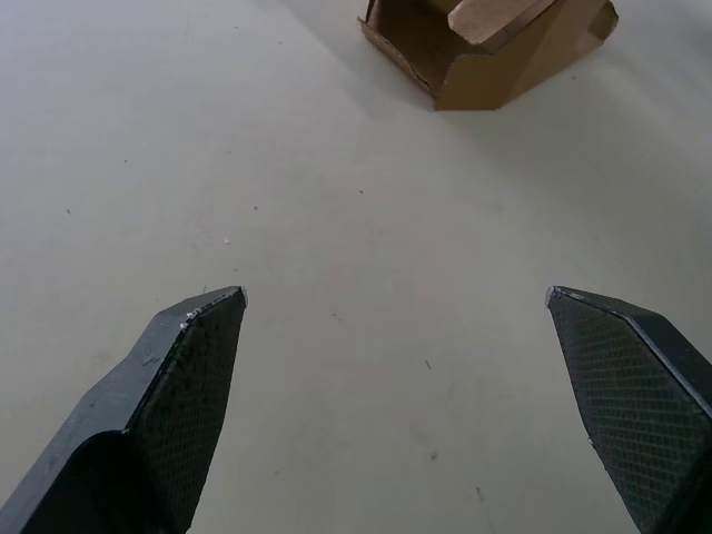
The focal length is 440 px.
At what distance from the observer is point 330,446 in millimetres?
124

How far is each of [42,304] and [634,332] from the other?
6.25 inches

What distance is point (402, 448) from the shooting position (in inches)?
5.26

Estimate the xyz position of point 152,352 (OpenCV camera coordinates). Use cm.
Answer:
(-3.2, 1.3, 6.7)

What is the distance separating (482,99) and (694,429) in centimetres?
20.7

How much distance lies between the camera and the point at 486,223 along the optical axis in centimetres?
19.8

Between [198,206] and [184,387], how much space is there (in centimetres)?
11.3

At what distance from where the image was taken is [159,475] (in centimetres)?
6.1

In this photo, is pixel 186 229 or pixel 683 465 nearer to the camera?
pixel 683 465

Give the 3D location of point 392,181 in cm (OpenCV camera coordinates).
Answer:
(1.6, -3.8, 19.8)

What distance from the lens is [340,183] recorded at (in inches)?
7.48

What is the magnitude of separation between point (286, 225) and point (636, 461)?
0.134m

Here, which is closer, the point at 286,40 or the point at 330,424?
the point at 330,424

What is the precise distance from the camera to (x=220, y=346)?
8.4 cm

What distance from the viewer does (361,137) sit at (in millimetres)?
210

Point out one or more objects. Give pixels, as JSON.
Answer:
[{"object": "small cardboard box", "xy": [486, 50]}]

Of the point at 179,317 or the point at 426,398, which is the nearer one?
the point at 179,317

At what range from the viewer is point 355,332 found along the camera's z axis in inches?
6.05
